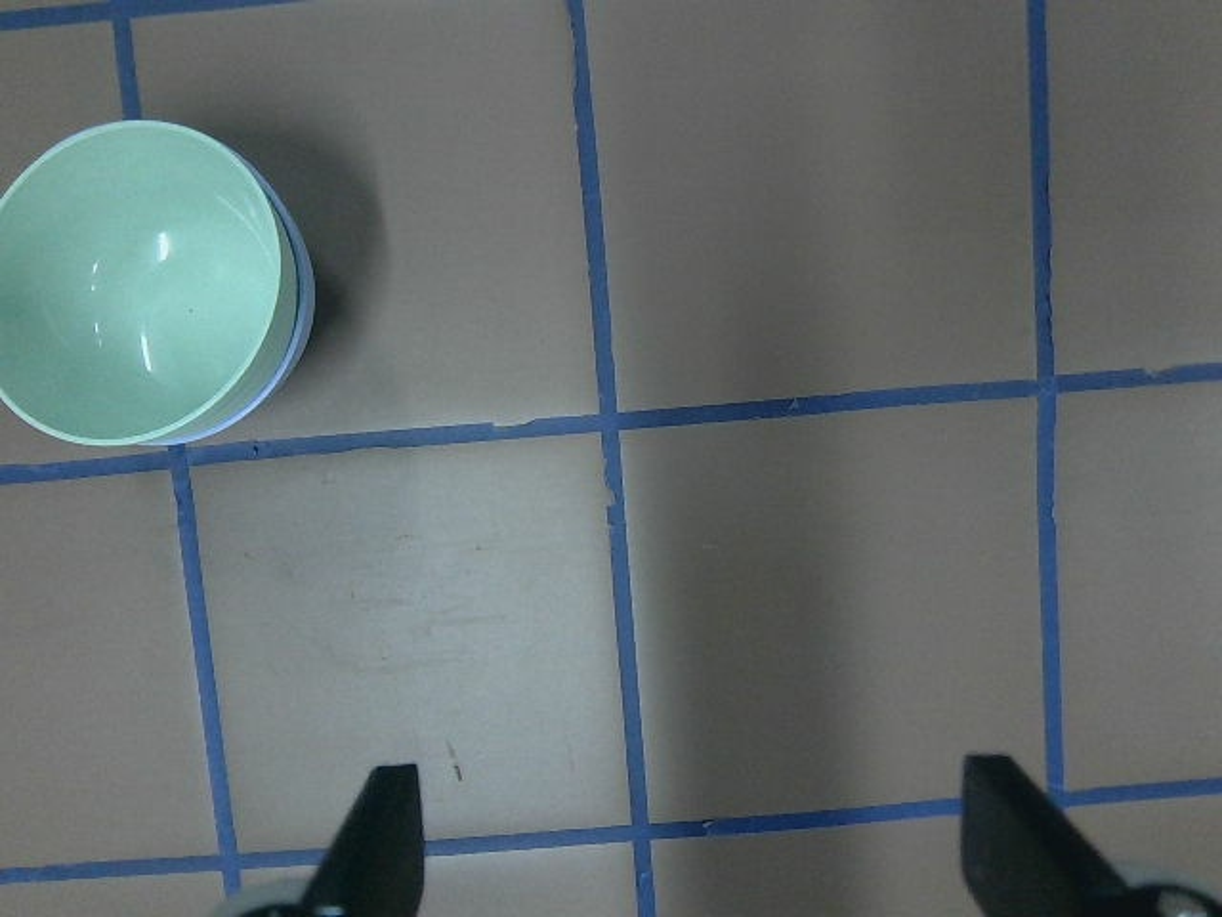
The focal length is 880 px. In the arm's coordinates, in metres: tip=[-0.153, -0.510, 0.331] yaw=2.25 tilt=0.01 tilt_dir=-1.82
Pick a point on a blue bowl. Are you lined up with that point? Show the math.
Blue bowl: at (298, 316)
Where the gripper would land: (644, 508)
Offset right in the picture ≈ -0.168 m
Offset up in the picture ≈ 0.104 m
Picture right, in the arm's axes = (cos(yaw), sin(yaw)) = (cos(2.25), sin(2.25)) = (-0.628, 0.778)
Picture up, in the arm's axes = (-sin(yaw), cos(yaw)) = (-0.778, -0.628)
Move = offset right × picture right + offset up × picture up = -0.168 × (-0.628, 0.778) + 0.104 × (-0.778, -0.628) = (0.025, -0.196) m
Target = tip + move = (-0.153, -0.510) + (0.025, -0.196) = (-0.128, -0.706) m
Length of the move = √(0.025² + (-0.196)²) = 0.198 m
Lined up (within 0.02 m)? 0.198 ≥ 0.02, so no
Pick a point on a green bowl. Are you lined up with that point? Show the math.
Green bowl: at (134, 277)
Where the gripper would land: (644, 508)
Offset right in the picture ≈ -0.270 m
Offset up in the picture ≈ 0.128 m
Picture right, in the arm's axes = (cos(yaw), sin(yaw)) = (cos(2.25), sin(2.25)) = (-0.628, 0.778)
Picture up, in the arm's axes = (-sin(yaw), cos(yaw)) = (-0.778, -0.628)
Move = offset right × picture right + offset up × picture up = -0.270 × (-0.628, 0.778) + 0.128 × (-0.778, -0.628) = (0.070, -0.290) m
Target = tip + move = (-0.153, -0.510) + (0.070, -0.290) = (-0.083, -0.800) m
Length of the move = √(0.070² + (-0.290)²) = 0.298 m
Lined up (within 0.02 m)? 0.298 ≥ 0.02, so no
